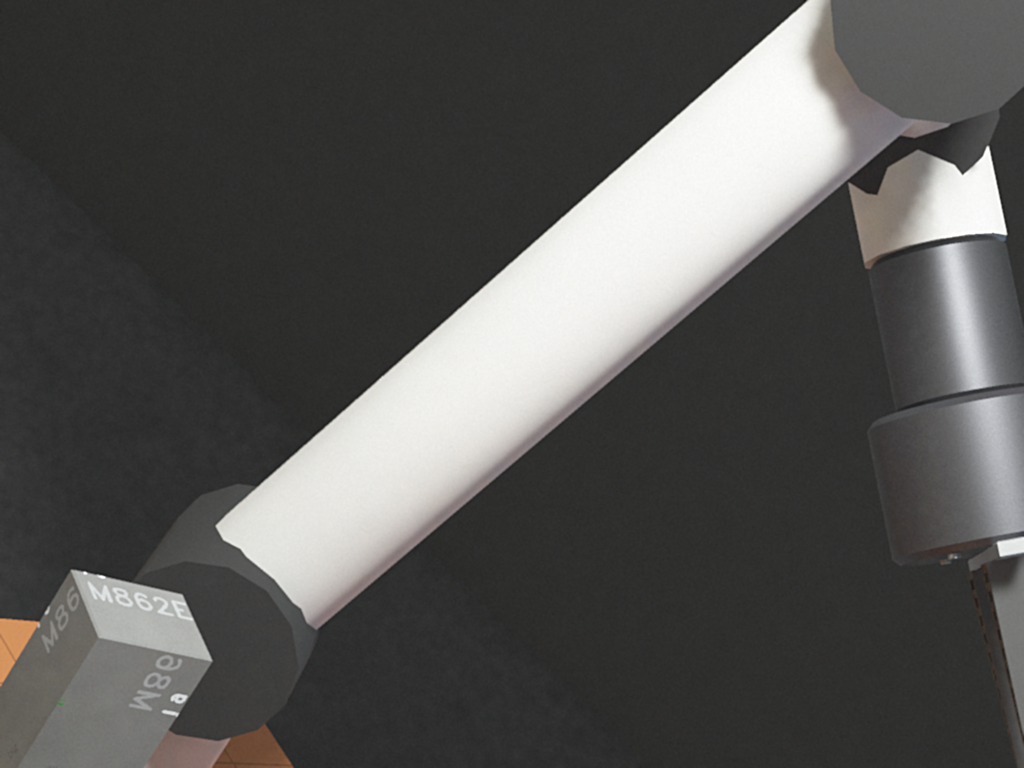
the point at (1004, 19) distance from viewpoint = 0.83 meters
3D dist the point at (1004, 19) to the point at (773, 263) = 2.52 meters
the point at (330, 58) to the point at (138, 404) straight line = 0.61 meters
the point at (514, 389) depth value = 0.91 meters
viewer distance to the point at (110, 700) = 0.86 meters
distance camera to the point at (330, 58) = 3.71 meters
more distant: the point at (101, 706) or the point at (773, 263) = the point at (773, 263)
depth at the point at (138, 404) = 3.51 meters
